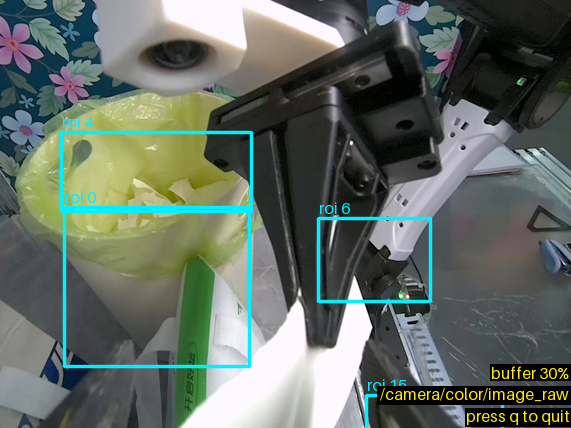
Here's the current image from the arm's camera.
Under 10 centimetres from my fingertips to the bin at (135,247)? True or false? false
